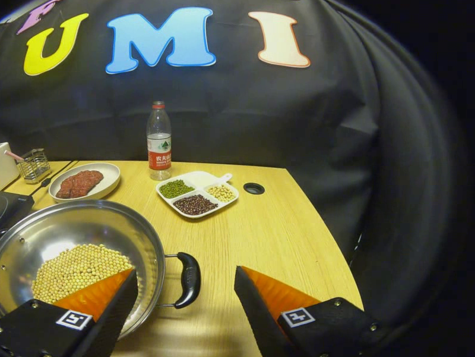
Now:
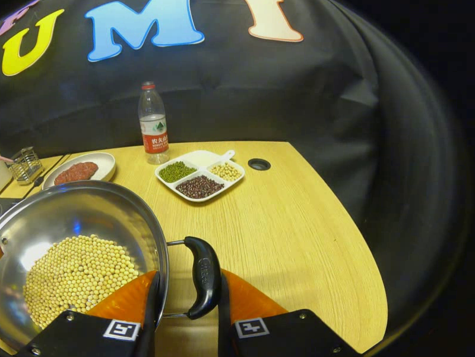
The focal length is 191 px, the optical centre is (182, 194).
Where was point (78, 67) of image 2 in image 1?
[96, 77]
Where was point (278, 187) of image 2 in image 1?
[269, 211]
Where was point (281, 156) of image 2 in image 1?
[276, 182]
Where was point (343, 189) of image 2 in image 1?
[335, 216]
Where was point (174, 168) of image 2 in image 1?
[174, 186]
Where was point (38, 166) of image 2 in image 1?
[46, 168]
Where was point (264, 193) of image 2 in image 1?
[255, 215]
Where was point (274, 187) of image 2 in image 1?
[265, 210]
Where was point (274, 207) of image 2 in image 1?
[262, 228]
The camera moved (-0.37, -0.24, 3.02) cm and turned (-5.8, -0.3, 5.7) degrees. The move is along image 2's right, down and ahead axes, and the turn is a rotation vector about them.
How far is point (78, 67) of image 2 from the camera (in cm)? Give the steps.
Match in image 1: (96, 77)
Lens distortion: too large to triangulate
Depth by eye ~ 39.0 cm
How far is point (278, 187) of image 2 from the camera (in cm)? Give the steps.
Match in image 1: (269, 211)
Lens distortion: too large to triangulate
Depth by eye ~ 34.2 cm
